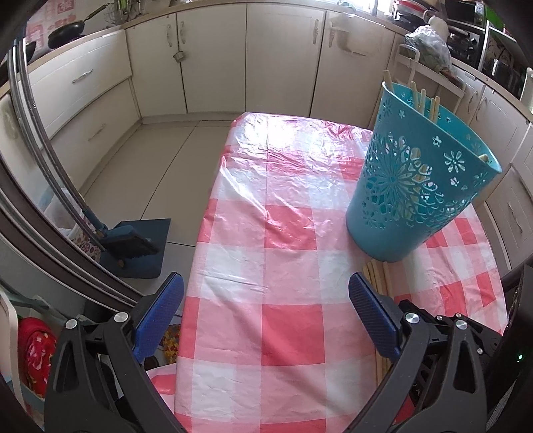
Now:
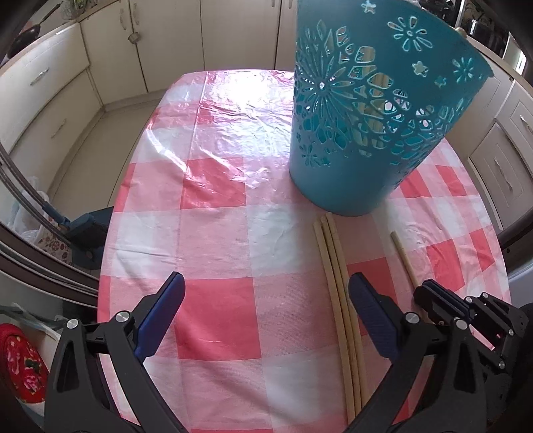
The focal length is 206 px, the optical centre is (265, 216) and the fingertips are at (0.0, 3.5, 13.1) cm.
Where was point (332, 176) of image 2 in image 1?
[383, 235]
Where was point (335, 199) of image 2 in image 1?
[380, 250]
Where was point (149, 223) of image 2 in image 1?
[236, 256]
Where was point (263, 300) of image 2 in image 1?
[328, 321]
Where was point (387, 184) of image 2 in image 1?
[418, 242]
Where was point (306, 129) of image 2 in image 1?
[372, 201]
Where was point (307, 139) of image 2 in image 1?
[371, 208]
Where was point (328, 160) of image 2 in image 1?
[384, 225]
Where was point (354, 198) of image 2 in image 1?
[394, 250]
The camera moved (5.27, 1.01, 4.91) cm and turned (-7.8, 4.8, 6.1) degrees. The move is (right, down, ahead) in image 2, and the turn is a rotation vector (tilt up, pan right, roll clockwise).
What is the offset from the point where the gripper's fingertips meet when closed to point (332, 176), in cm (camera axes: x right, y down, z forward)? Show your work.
Match in image 1: (383, 235)
Lens distortion: too large to triangulate
Depth by eye: about 13.2 cm
Right of the camera: about 4.6 cm
Down from the camera: about -2.7 cm
Offset = (right, down, depth) - fingertips = (4.6, -2.7, 13.2) - (0.0, 3.5, 13.1) = (4.6, -6.2, 0.1) cm
Between the fingers? no
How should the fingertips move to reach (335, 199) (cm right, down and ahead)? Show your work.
Match in image 1: (380, 250)
Lens distortion: too large to triangulate
Depth by eye: about 15.1 cm
Right of the camera: about 5.4 cm
Down from the camera: about -1.3 cm
Offset = (right, down, depth) - fingertips = (5.4, -1.3, 15.1) - (0.0, 3.5, 13.1) = (5.4, -4.8, 2.0) cm
Between the fingers? no
